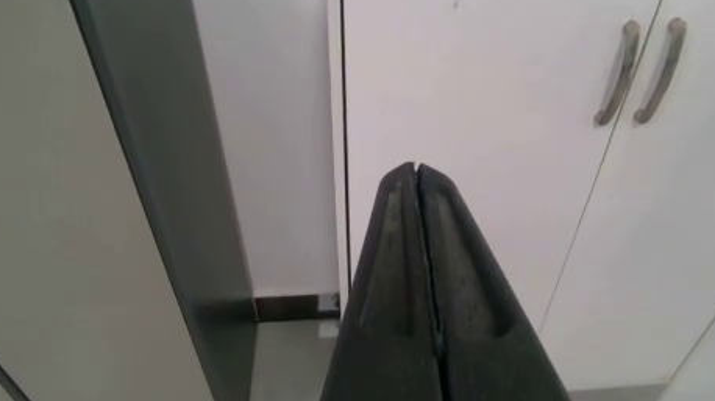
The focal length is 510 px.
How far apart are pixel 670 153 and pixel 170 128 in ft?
1.578

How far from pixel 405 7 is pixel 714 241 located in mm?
440

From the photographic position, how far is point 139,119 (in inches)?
16.86

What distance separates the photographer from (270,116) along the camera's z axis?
0.669 m

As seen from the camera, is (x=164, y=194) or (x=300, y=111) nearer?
(x=164, y=194)

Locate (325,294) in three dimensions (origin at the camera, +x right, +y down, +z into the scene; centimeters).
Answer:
(-5.5, 16.1, 88.5)

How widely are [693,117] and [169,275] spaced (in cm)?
51.1

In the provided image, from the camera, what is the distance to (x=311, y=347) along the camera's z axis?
0.874 metres

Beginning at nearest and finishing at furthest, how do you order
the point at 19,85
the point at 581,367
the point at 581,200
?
1. the point at 19,85
2. the point at 581,200
3. the point at 581,367

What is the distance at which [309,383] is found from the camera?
82.4 centimetres

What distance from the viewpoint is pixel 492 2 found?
0.392m

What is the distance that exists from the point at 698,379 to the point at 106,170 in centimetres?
90.9

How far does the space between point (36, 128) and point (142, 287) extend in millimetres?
178

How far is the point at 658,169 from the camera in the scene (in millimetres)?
493

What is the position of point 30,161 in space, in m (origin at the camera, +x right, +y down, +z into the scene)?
(-0.262, -0.031, 0.418)

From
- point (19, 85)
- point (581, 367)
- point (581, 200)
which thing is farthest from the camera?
point (581, 367)

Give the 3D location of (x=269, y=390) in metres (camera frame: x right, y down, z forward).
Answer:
(-0.140, 0.302, 0.815)

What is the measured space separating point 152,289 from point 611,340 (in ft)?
1.855

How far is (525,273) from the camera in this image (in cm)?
57.6

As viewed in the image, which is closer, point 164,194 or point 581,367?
point 164,194

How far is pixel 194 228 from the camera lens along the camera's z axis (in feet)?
1.840

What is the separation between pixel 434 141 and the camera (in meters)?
0.467

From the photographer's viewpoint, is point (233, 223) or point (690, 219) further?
point (233, 223)
